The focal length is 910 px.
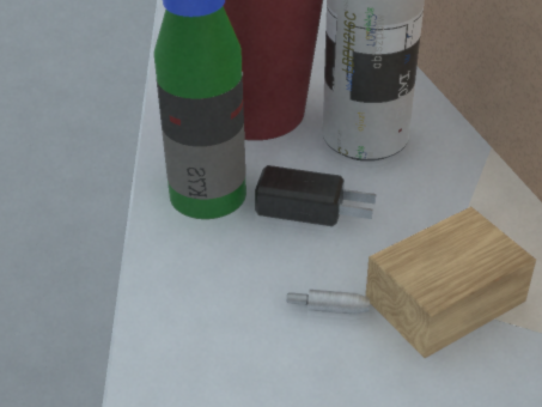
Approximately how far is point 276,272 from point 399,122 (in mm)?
120

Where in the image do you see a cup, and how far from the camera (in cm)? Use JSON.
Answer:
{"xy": [268, 12], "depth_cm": 49.0}

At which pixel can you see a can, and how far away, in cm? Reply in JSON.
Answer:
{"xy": [372, 34], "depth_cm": 48.3}

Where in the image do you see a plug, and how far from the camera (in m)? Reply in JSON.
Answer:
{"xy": [306, 196], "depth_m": 0.490}

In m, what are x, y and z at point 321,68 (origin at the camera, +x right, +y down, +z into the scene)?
(0.034, -0.091, 0.620)

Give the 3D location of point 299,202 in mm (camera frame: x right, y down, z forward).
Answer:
(15, 0, 492)

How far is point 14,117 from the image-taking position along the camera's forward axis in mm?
1689

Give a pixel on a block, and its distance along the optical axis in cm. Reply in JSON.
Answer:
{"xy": [448, 280], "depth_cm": 42.7}

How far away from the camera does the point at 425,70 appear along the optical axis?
0.611 meters

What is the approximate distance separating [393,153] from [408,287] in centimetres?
13.6

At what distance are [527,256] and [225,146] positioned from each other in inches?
6.39

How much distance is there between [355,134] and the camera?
528 millimetres

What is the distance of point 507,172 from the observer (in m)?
0.535

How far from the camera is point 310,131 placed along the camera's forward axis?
0.567 metres

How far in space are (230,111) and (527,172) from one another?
0.179m

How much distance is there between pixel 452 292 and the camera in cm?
42.1

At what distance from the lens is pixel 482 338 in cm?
44.1

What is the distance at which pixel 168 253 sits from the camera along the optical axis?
19.20 inches
